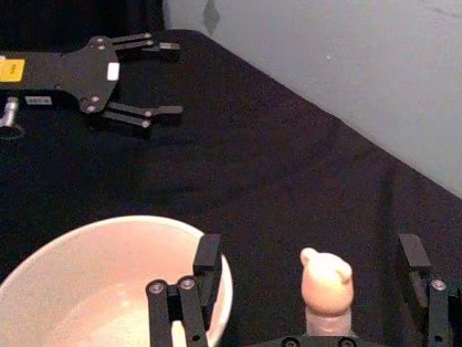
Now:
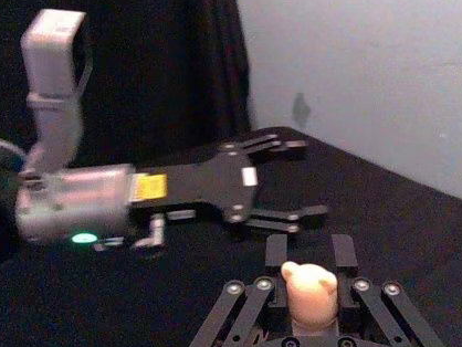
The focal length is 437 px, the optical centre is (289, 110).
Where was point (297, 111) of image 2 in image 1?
[208, 15]
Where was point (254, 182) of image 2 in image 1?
[116, 78]
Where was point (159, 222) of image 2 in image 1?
[13, 105]
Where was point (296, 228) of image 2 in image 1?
[148, 123]
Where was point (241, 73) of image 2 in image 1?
out of view
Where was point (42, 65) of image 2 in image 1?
out of view
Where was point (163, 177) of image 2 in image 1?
[21, 62]
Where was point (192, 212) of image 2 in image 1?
[48, 99]
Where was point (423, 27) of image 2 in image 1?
out of view
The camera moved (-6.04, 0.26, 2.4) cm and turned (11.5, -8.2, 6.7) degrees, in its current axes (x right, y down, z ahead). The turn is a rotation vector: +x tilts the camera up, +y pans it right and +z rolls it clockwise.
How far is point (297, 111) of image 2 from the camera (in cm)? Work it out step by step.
Same point in image 1: (208, 15)
Lens distortion: small
Without the rotation = (208, 15) rotated by (-11.5, 8.2, -6.7) degrees = (267, 111)
Shift in x = 267 − 297 = -30 px
Pixels from centre = 267 − 289 = -22 px
Depth = (focal length × move right − pixels from centre × move ahead) / shift = (437 × (-6.04) − (-22) × 2.4) / (-30) = (-2639.48 − (-52.8)) / (-30) = -2586.68 / (-30) = 86.2 cm
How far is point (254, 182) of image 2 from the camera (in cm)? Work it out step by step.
Same point in image 1: (116, 78)
Lens distortion: small
Without the rotation = (116, 78) rotated by (-11.5, 8.2, -6.7) degrees = (186, 182)
Shift in x = 186 − 254 = -68 px
Pixels from centre = 186 − 289 = -103 px
Depth = (focal length × move right − pixels from centre × move ahead) / shift = (437 × (-6.04) − (-103) × 2.4) / (-68) = (-2639.48 − (-247.2)) / (-68) = -2392.28 / (-68) = 35.2 cm
